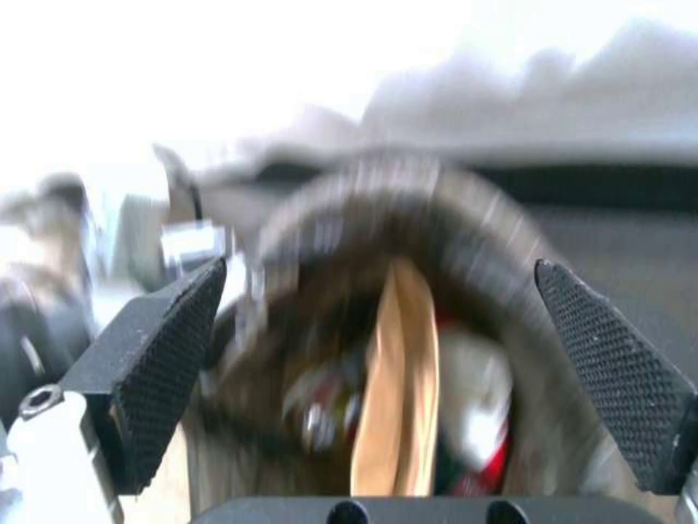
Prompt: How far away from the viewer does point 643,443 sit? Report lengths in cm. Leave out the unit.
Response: 8.0

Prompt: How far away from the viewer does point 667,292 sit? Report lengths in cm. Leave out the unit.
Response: 30.2

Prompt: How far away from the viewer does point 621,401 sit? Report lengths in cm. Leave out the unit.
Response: 8.6

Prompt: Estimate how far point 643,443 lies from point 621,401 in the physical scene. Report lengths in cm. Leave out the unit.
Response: 0.8

